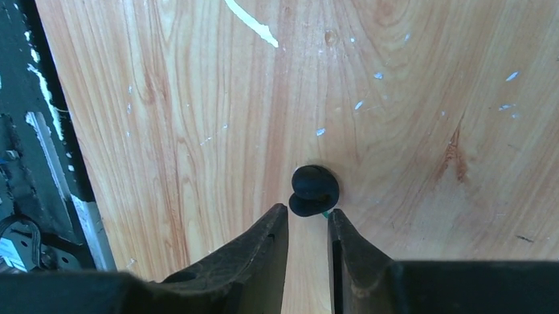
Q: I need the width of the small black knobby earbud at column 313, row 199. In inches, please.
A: roughly 0.8 in
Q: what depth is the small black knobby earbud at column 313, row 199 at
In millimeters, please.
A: roughly 159 mm
